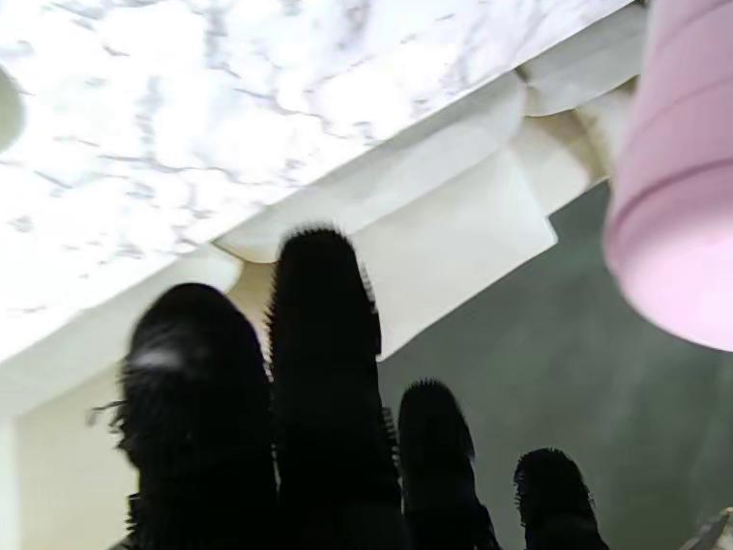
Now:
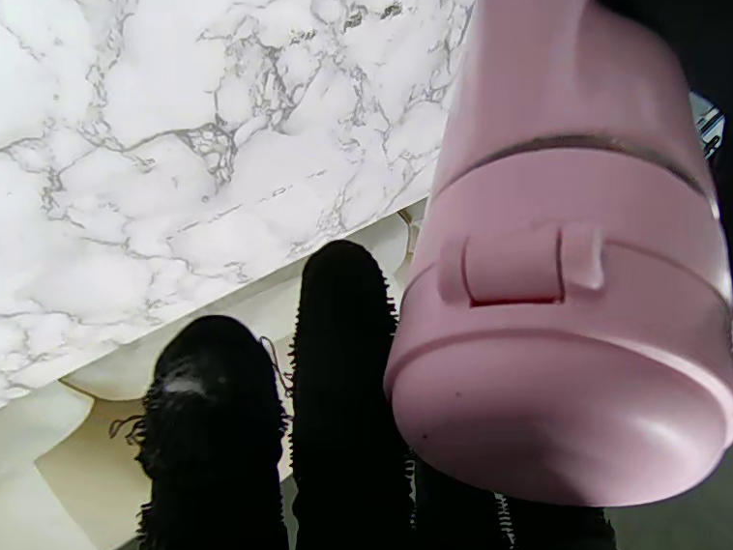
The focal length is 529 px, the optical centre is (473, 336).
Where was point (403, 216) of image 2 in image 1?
[522, 71]
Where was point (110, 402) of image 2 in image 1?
[257, 265]
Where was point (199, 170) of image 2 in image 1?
[338, 12]
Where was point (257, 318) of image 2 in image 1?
[373, 189]
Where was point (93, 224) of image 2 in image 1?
[246, 74]
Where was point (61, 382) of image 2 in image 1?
[214, 244]
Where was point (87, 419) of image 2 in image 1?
[240, 280]
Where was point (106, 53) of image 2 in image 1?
out of view
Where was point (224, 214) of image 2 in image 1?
[357, 65]
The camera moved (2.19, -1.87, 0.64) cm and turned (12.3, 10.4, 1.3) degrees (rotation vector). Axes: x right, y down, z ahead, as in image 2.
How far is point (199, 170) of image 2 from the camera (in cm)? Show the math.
Match in image 1: (338, 12)
Lens distortion: small
With the camera's turn undone = (338, 12) rotated by (-12.3, -10.4, -1.3) degrees = (243, 141)
Disparity in x = 243 - 199 = 44 px
Pixels from centre = 243 - 473 = -230 px
Depth = (focal length * move right - pixels from centre * move ahead) / disparity = (529 * 2.19 - (-230) * 0.64) / 44 = (1158.51 - (-147.2)) / 44 = 1305.71 / 44 = 29.7 cm
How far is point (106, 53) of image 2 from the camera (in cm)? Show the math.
Match in image 1: out of view, so can't triangulate
Estimated depth: about 19.5 cm
